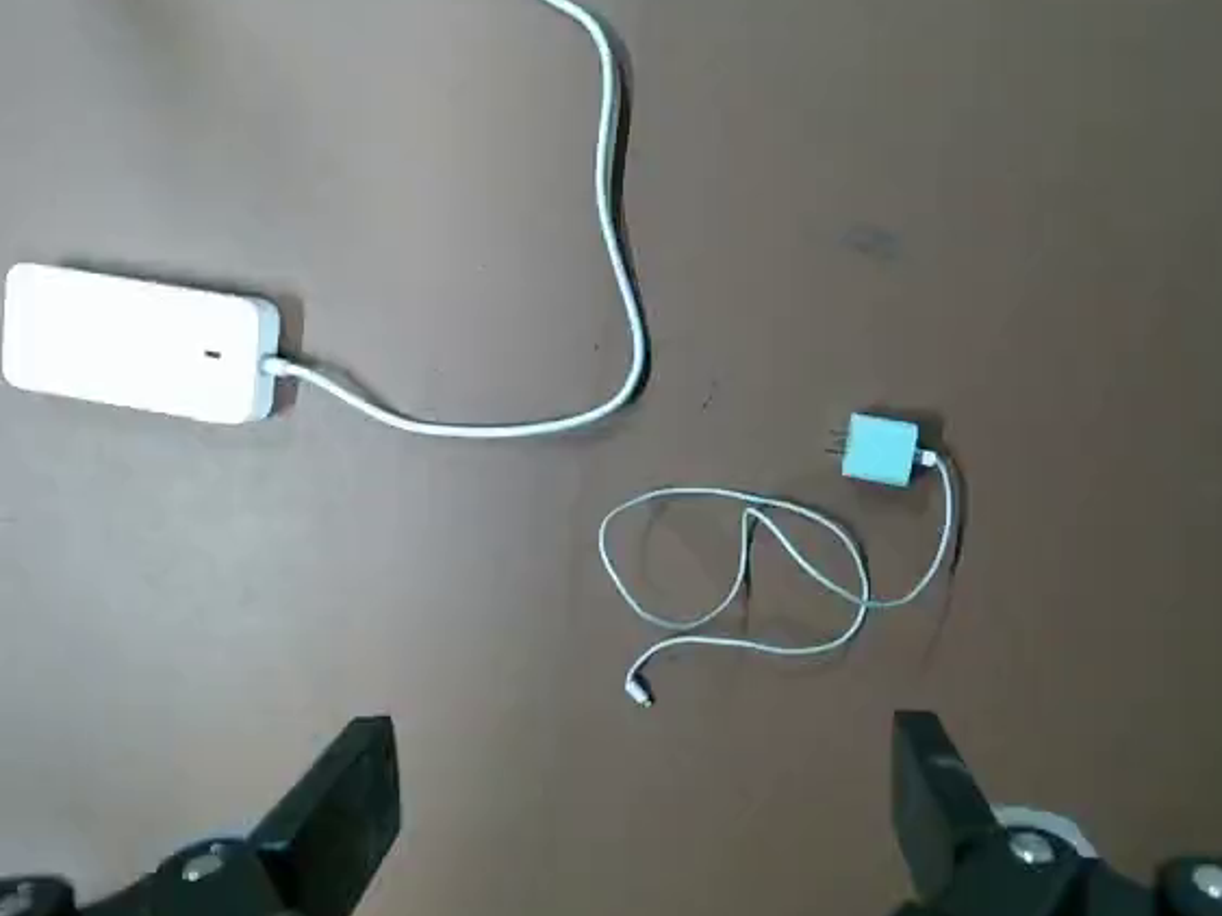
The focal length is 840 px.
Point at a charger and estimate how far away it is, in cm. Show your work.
Pixel: (882, 452)
Opposite edges: (846, 443), (920, 458)
Size in the image = √((920 - 846)² + (458 - 443)²) = 76 px
Actual size ≈ 5.0 cm
Depth = focal length × actual size / size in the image = 840 × 5.0 / 76 = 55.3 cm
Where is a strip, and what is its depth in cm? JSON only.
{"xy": [139, 344], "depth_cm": 57.3}
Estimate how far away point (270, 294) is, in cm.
59.3
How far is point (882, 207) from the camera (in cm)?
56.1
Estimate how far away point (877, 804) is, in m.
0.609
